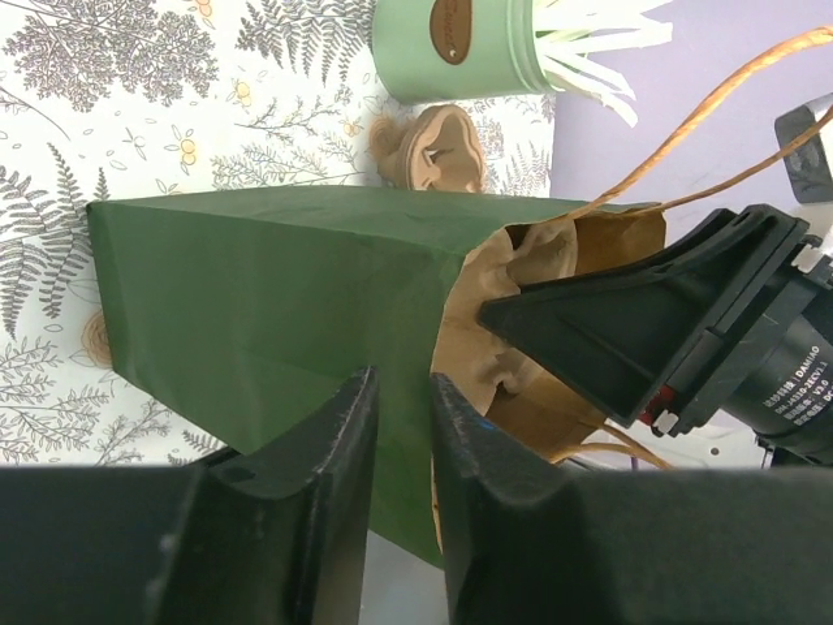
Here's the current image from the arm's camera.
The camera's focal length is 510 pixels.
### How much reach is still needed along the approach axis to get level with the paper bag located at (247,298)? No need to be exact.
Around 6 cm to go.

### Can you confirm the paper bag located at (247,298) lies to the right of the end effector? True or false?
false

